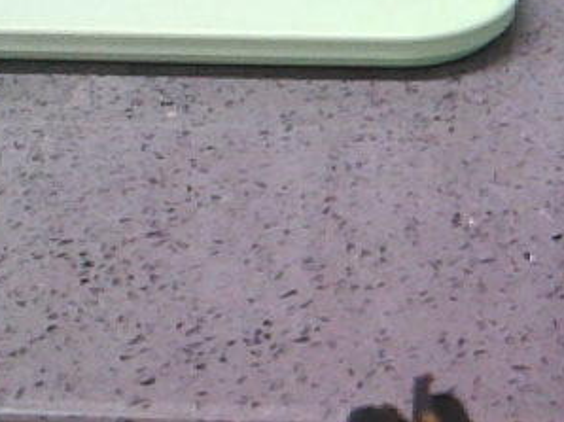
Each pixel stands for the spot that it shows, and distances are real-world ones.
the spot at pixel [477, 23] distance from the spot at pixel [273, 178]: 3.0 in
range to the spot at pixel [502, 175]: 8.9 in
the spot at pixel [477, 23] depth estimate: 10.3 in
